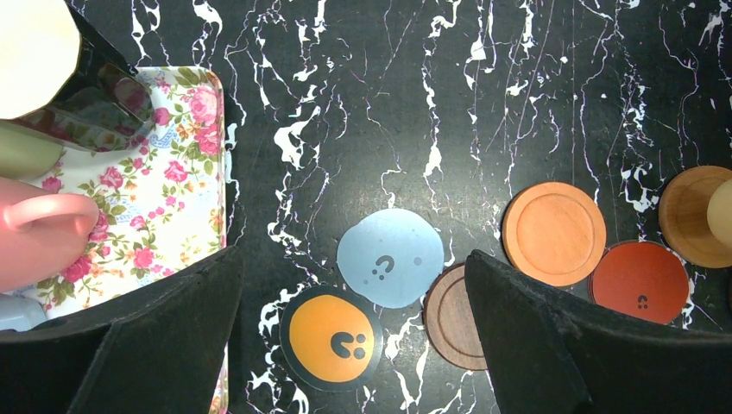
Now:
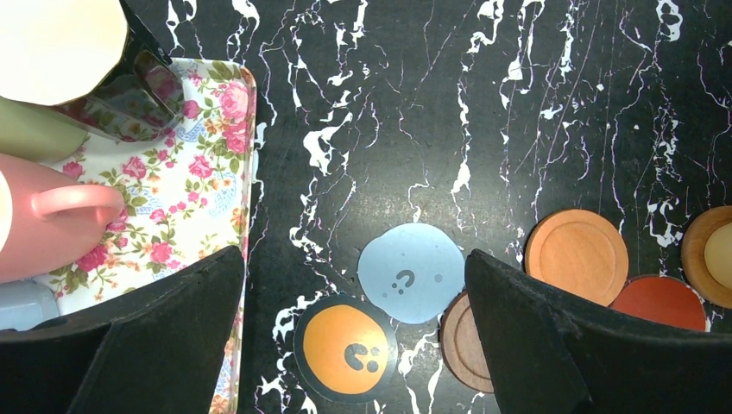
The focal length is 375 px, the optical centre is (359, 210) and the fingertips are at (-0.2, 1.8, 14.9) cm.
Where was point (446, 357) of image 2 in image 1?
[431, 338]
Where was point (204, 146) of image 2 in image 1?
[177, 151]
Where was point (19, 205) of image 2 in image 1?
out of view
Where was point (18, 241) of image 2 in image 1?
out of view
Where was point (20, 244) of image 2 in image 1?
[2, 258]
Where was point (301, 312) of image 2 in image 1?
[285, 305]
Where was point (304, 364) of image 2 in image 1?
[292, 356]
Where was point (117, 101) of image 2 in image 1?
[90, 114]
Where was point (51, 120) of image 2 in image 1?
[25, 137]
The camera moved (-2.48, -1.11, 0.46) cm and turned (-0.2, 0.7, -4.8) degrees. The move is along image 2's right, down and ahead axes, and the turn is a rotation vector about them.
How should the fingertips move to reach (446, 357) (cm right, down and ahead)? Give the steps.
Same point in image 1: (431, 338)
Lens distortion: small
Without the rotation = (431, 338) rotated by (0.2, -0.7, 4.8) degrees = (415, 342)
Parallax in x = 415 - 446 = -31 px
Pixels from centre = 415 - 359 = 56 px
Depth = (focal length * move right - pixels from centre * move ahead) / parallax = (375 * (-2.48) - 56 * 0.46) / (-31) = (-930 - 25.76) / (-31) = -955.76 / (-31) = 30.8 cm
Right of the camera = (x - centre x) * depth / focal length = (446 - 359) * 30.8 / 375 = 7.1 cm
Down from the camera = (y - centre y) * depth / focal length = (357 - 210) * 30.8 / 375 = 12.1 cm
From the fingertips = (right, down, depth) - fingertips = (7.1, 12.1, 30.8) - (-0.2, 1.8, 14.9) = (7.3, 10.3, 15.9) cm
Would the fingertips close on that exact spot? no
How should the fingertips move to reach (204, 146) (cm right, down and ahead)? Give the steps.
Same point in image 1: (177, 151)
Lens distortion: small
Without the rotation = (177, 151) rotated by (0.2, -0.7, 4.8) degrees = (177, 134)
Parallax in x = 177 - 204 = -27 px
Pixels from centre = 177 - 359 = -182 px
Depth = (focal length * move right - pixels from centre * move ahead) / parallax = (375 * (-2.48) - (-182) * 0.46) / (-27) = (-930 - (-83.72)) / (-27) = -846.28 / (-27) = 31.3 cm
Right of the camera = (x - centre x) * depth / focal length = (204 - 359) * 31.3 / 375 = -12.9 cm
Down from the camera = (y - centre y) * depth / focal length = (146 - 210) * 31.3 / 375 = -5.3 cm
From the fingertips = (right, down, depth) - fingertips = (-12.9, -5.3, 31.3) - (-0.2, 1.8, 14.9) = (-12.7, -7.1, 16.4) cm
Would the fingertips close on that exact spot? no
